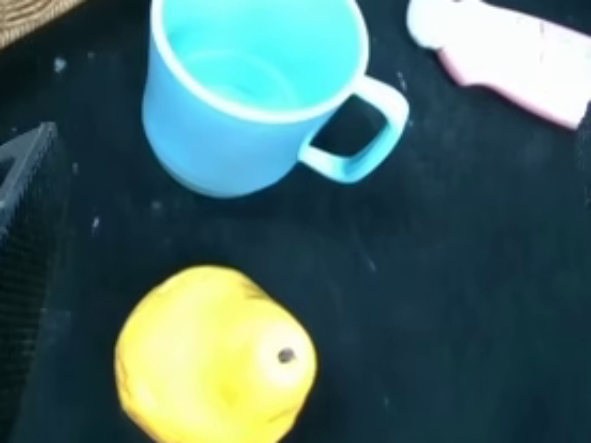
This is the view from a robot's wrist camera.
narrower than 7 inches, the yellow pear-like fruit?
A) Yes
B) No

A

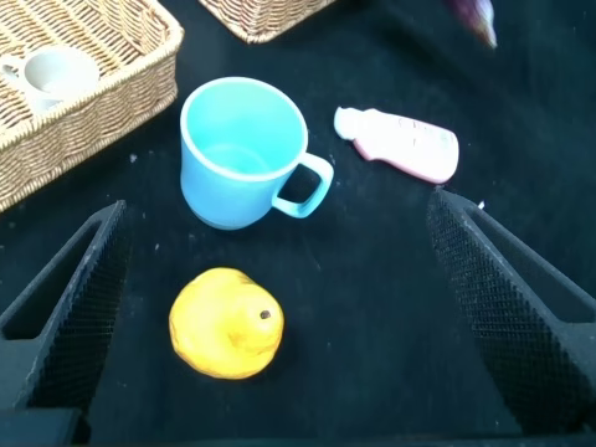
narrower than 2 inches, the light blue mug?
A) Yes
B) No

B

